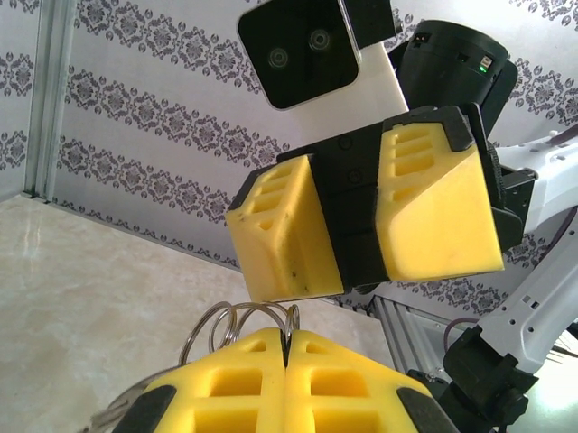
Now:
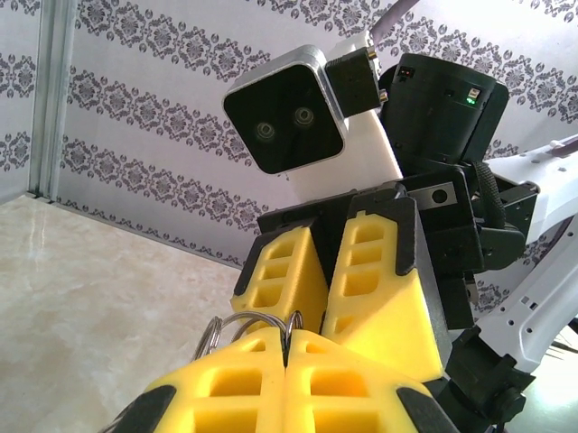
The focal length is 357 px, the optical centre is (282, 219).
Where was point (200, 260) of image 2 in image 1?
[197, 261]
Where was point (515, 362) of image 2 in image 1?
[516, 361]
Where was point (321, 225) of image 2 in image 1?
moved
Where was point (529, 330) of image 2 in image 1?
[531, 329]
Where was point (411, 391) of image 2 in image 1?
on the gripper
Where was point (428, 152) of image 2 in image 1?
moved
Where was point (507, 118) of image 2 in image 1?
[505, 121]
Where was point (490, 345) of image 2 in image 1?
[492, 345]
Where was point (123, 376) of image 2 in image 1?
[119, 377]
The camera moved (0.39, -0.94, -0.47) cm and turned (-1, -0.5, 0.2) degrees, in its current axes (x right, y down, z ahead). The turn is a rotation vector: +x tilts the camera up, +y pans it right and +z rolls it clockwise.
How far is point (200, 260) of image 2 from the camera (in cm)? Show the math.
In image 1: (197, 261)
Lens distortion: small
Without the rotation = (197, 261) rotated by (1, 0.5, -0.2) degrees = (201, 255)
Shift in y = 255 - 260 = -5 px, too small to triangulate
Depth by eye ≈ 65.0 cm
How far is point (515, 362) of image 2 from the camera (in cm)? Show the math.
In image 1: (516, 361)
Lens distortion: small
Without the rotation = (516, 361) rotated by (1, 0.5, -0.2) degrees = (519, 354)
Shift in y = 354 - 362 = -8 px, too small to triangulate
Depth by eye ≈ 38.9 cm
